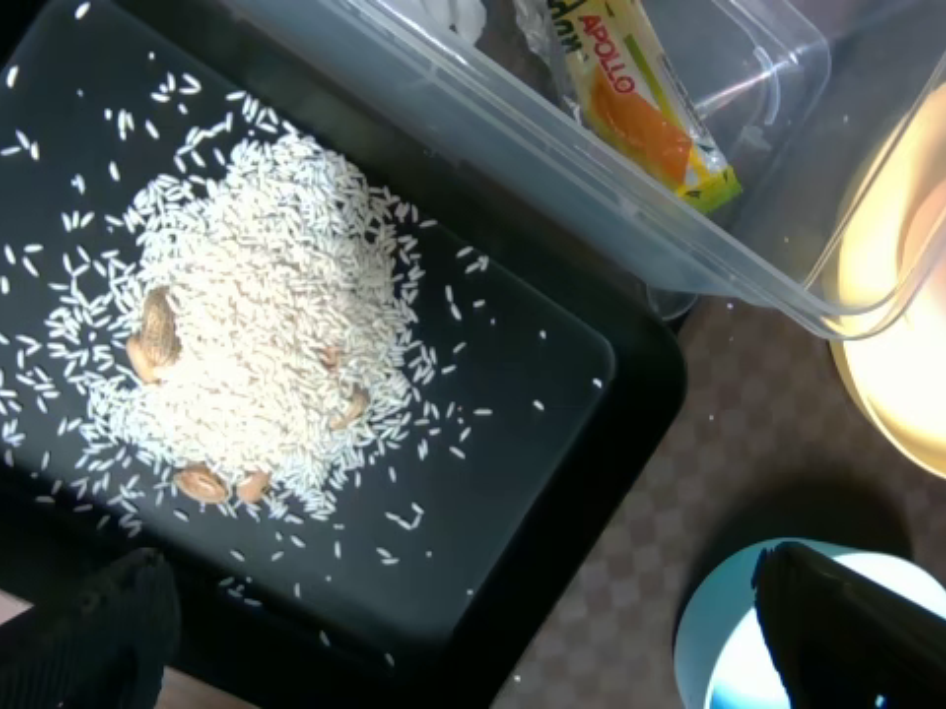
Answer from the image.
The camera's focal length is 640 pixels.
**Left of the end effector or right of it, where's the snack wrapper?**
right

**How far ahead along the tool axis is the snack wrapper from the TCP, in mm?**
189 mm

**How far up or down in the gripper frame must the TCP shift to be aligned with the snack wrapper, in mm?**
up by 56 mm

